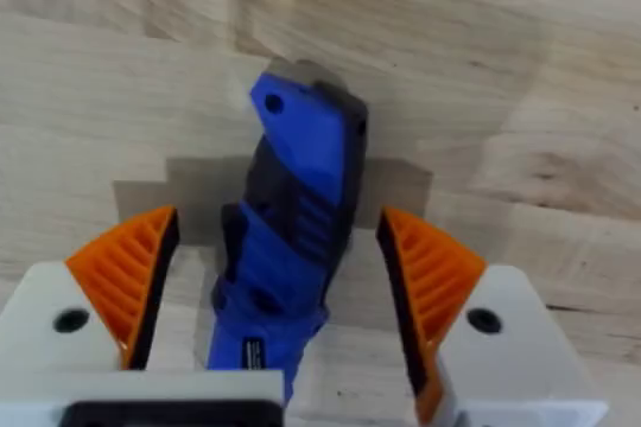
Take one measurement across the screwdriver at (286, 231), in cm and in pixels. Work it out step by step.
True size ≈ 5.6 cm
Opposite edges: (221, 216), (347, 246)
Apparent size = sqrt((347 - 221)^2 + (246 - 216)^2) = 130 px
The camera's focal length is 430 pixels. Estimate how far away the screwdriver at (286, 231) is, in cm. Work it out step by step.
Depth = focal length * true size / apparent size = 430 * 5.6 / 130 = 18.5 cm
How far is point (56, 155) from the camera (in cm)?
20.2
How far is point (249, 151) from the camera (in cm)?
19.9
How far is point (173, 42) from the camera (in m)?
0.178
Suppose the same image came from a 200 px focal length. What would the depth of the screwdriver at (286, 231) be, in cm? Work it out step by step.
Depth = focal length * true size / apparent size = 200 * 5.6 / 130 = 8.6 cm
